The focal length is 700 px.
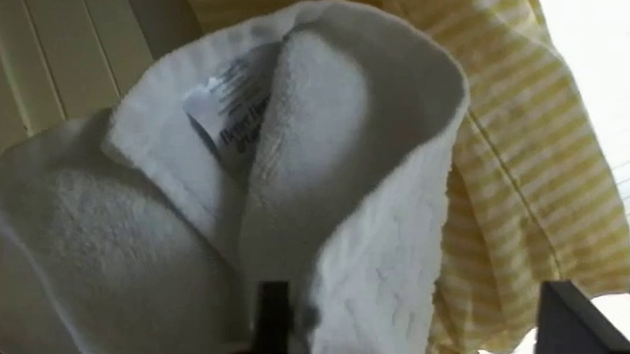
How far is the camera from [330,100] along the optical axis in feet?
0.79

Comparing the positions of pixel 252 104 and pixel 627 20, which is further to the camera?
pixel 627 20

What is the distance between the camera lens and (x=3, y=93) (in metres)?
0.96

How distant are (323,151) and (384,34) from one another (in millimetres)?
56

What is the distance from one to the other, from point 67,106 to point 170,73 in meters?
0.79

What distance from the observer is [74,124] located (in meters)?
0.21

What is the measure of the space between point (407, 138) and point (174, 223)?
0.09 meters

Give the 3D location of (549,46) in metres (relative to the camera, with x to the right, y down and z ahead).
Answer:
(0.087, -0.048, 0.271)

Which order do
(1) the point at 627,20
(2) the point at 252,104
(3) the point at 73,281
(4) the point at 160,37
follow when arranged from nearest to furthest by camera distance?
(3) the point at 73,281
(2) the point at 252,104
(4) the point at 160,37
(1) the point at 627,20

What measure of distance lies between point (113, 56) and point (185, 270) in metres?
0.84

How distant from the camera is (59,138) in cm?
20.7

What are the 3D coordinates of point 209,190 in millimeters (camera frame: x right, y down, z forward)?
(-33, 4, 218)

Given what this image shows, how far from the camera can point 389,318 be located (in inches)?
7.51

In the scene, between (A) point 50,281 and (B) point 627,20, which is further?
(B) point 627,20

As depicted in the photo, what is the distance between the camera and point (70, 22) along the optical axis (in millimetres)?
995

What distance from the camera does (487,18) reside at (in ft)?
0.85

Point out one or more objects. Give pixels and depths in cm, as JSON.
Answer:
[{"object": "label", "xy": [233, 111], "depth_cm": 24.5}, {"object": "white towel", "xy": [113, 252], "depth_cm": 20.0}]

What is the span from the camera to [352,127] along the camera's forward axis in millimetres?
239
